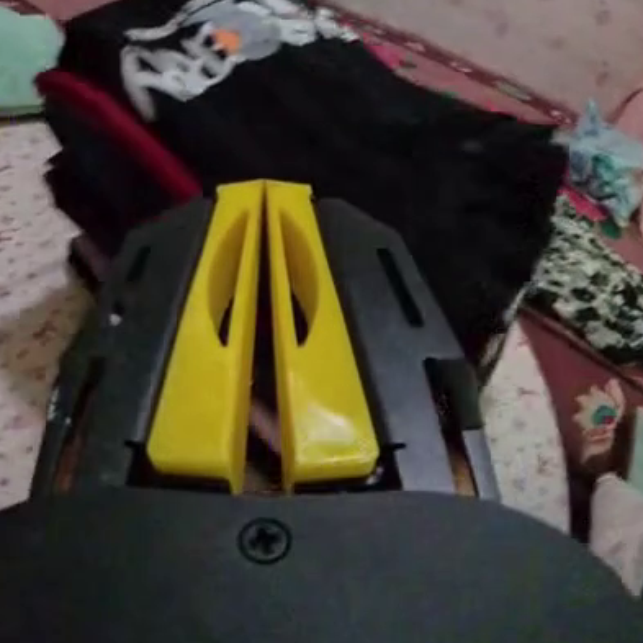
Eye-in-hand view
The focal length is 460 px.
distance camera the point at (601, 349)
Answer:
Depth: 66.5cm.
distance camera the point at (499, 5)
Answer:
Depth: 165.1cm.
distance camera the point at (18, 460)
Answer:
Depth: 26.2cm.
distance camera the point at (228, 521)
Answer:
Depth: 5.4cm.
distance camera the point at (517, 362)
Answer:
Depth: 47.0cm.
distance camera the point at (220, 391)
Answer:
Depth: 7.2cm.
